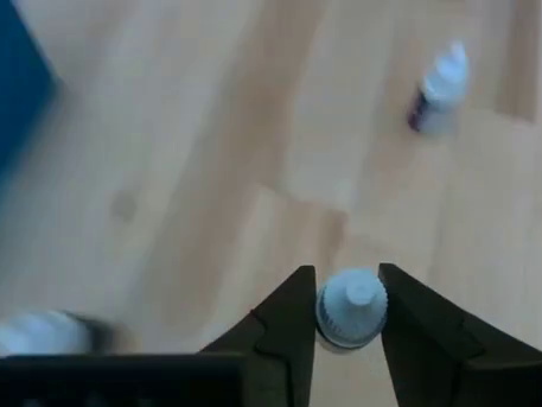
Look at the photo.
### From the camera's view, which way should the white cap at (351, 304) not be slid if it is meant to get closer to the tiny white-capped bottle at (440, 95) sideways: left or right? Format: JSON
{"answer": "left"}

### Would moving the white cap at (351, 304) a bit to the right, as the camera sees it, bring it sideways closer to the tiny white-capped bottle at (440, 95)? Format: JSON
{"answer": "yes"}

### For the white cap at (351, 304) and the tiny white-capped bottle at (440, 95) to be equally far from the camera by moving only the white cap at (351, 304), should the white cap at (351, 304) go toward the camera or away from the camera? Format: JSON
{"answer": "away from the camera"}

